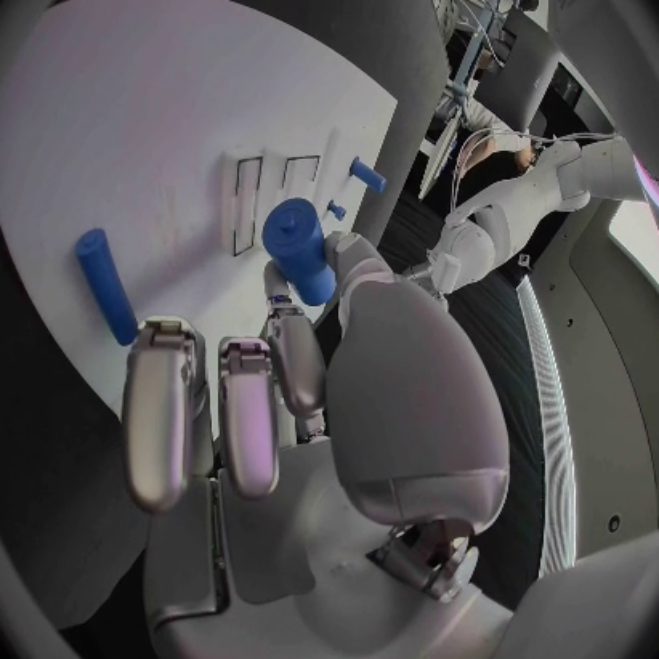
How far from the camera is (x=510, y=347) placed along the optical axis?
153.0 cm

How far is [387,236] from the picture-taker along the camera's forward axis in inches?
60.95

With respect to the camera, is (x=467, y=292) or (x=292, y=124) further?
(x=467, y=292)

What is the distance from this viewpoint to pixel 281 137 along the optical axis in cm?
12.7

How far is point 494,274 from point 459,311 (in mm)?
1253

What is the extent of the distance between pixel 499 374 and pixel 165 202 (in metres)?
1.843

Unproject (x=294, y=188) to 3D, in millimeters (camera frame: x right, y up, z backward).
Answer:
(-27, 85, -148)

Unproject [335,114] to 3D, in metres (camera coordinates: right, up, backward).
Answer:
(0.006, 0.158, -0.159)

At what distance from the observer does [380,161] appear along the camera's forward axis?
333 mm

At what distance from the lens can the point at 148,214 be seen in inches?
3.05

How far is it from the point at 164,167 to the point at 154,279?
5.2cm

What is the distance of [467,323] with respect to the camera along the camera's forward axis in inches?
55.69

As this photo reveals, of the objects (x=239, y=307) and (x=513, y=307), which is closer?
(x=239, y=307)

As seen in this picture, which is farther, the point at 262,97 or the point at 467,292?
the point at 467,292

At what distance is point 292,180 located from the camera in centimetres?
14.1

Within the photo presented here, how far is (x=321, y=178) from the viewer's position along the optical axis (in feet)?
0.646

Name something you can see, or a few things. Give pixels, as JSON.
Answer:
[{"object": "blue cylinder", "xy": [105, 284]}]
